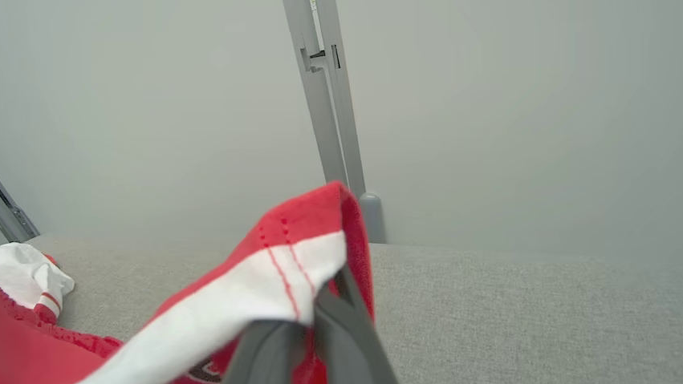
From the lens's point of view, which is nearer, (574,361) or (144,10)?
(574,361)

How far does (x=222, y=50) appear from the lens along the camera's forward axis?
666 mm

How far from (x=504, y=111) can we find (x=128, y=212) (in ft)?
2.846

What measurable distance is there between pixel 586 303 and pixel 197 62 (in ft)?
2.152

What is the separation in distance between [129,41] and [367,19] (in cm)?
43.9

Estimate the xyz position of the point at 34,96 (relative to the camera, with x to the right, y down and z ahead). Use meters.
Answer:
(-0.695, -0.220, 0.832)

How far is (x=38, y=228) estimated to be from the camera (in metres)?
1.117

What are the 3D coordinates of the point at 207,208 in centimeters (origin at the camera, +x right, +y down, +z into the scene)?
(-30.4, 3.9, 87.6)

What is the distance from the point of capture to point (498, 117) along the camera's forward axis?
60.6 centimetres

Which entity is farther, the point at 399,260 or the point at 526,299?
the point at 399,260

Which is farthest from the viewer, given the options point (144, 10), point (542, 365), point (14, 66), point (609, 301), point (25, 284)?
point (14, 66)

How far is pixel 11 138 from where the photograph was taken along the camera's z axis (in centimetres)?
92.8

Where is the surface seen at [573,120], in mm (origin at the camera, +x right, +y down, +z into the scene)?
(315, -96, 581)

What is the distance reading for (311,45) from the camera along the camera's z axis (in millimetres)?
627

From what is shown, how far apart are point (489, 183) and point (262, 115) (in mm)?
401

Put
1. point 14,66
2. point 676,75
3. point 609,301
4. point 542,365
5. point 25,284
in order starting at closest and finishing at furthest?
point 542,365 → point 609,301 → point 25,284 → point 676,75 → point 14,66

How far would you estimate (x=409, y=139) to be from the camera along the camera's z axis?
66.3cm

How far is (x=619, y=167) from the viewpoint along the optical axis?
0.596 m

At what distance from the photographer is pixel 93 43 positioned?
72.0 centimetres

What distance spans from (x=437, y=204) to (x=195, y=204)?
52.7cm

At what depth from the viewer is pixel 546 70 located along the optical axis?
557mm

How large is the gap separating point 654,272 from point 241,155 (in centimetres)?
63.8

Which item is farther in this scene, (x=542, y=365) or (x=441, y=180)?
(x=441, y=180)
